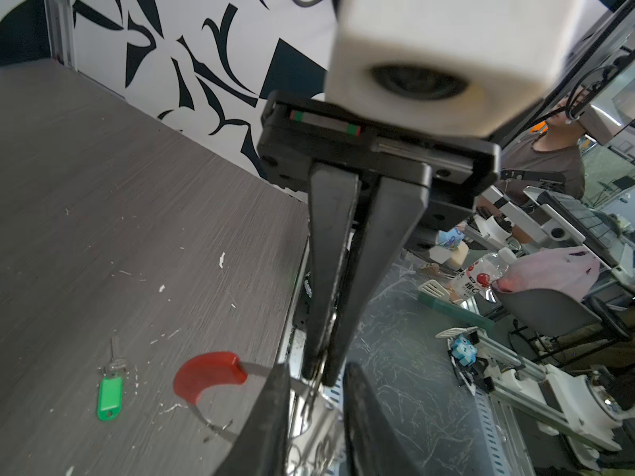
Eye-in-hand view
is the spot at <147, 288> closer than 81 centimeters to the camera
Yes.
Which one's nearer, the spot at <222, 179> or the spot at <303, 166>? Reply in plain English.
Of the spot at <222, 179> and the spot at <303, 166>, the camera is closer to the spot at <303, 166>.
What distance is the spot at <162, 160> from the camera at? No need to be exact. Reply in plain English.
From the lens, the spot at <162, 160> is about 58 centimeters away.
